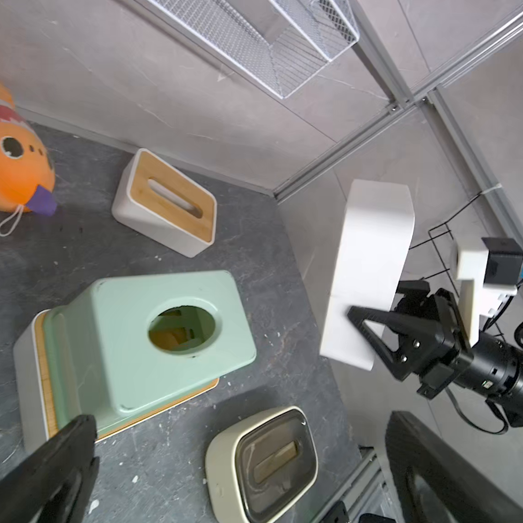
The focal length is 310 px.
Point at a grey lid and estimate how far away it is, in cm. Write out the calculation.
Position in the image: (277, 462)
Endpoints: (254, 429), (294, 498)
Size in the image = √((294 - 254)² + (498 - 429)²) = 80 px
Real size ≈ 11.9 cm
Depth = focal length × real size / size in the image = 310 × 11.9 / 80 = 46.1 cm
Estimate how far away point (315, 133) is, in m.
0.79
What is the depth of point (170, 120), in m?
0.62
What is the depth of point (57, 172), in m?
0.48
